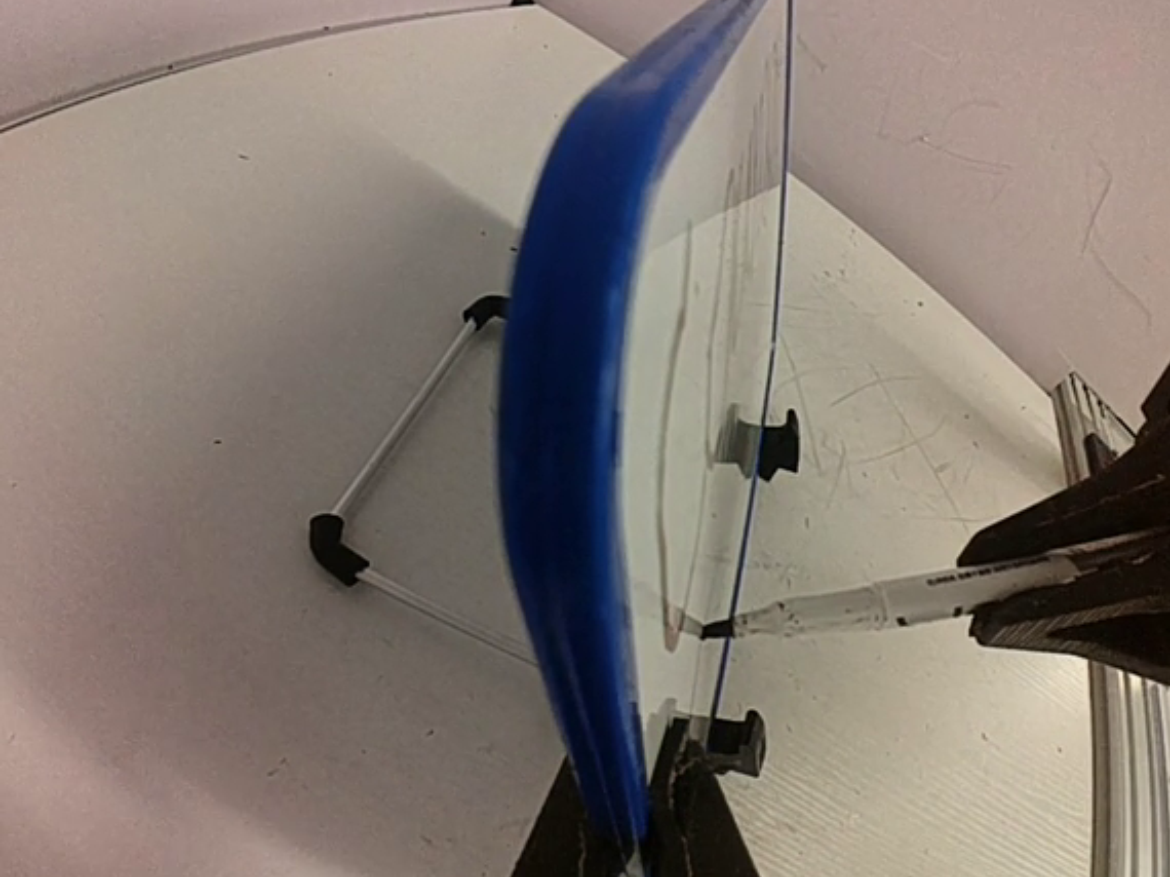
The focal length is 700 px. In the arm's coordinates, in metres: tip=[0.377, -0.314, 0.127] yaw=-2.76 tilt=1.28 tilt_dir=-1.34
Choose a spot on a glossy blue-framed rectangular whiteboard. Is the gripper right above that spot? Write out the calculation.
Glossy blue-framed rectangular whiteboard: pixel (622, 257)
Going straight down, the gripper lands at: (447, 859)
Offset right in the image ≈ -0.038 m (measured parallel to the ground, though from here the point appears right of the landing spot)
Offset up in the image ≈ 0.004 m
Image right, in the arm's axes = (cos(yaw), sin(yaw)) = (cos(-2.76), sin(-2.76)) = (-0.928, -0.372)
Image up, in the arm's axes = (-sin(yaw), cos(yaw)) = (0.372, -0.928)
Move = offset right · image right + offset up · image up = -0.038 · (-0.928, -0.372) + 0.004 · (0.372, -0.928) = (0.037, 0.010) m
New position = tip + move = (0.377, -0.314) + (0.037, 0.010) = (0.414, -0.304) m
Distance to move = √(0.037² + 0.010²) = 0.038 m
Lined up (within 0.02 m)? 0.038 ≥ 0.02, so no
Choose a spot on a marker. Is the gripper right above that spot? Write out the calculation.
Marker: pixel (918, 598)
Going straight down, the gripper lands at: (447, 859)
Offset right in the image ≈ 0.052 m
Offset up in the image ≈ 0.034 m
Image right, in the arm's axes = (cos(yaw), sin(yaw)) = (cos(-2.76), sin(-2.76)) = (-0.928, -0.372)
Image up, in the arm's axes = (-sin(yaw), cos(yaw)) = (0.372, -0.928)
Move = offset right · image right + offset up · image up = 0.052 · (-0.928, -0.372) + 0.034 · (0.372, -0.928) = (-0.036, -0.051) m
New position = tip + move = (0.377, -0.314) + (-0.036, -0.051) = (0.341, -0.365) m
Distance to move = √((-0.036)² + (-0.051)²) = 0.062 m
Lined up (within 0.02 m)? 0.062 ≥ 0.02, so no
